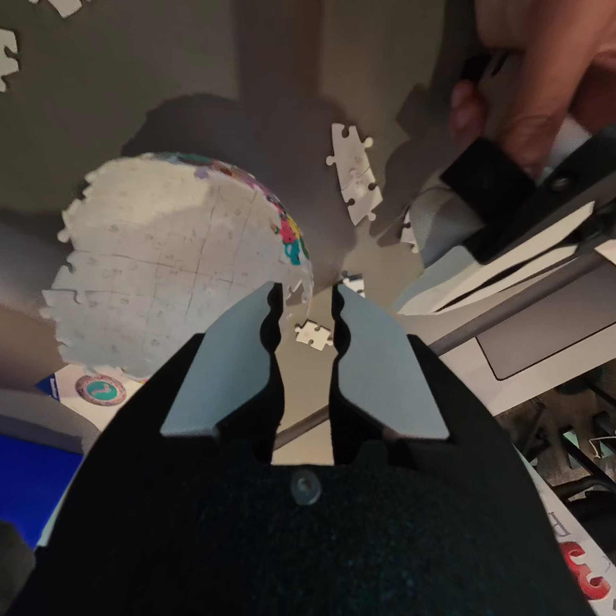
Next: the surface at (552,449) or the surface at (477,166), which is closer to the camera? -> surface at (477,166)
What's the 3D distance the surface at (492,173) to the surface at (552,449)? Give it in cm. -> 239.1
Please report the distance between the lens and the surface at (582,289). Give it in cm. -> 26.3
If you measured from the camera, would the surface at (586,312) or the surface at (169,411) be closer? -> surface at (169,411)
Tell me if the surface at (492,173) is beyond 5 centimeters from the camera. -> yes
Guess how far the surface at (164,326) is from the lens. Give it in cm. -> 15.0
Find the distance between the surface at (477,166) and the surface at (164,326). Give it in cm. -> 17.8
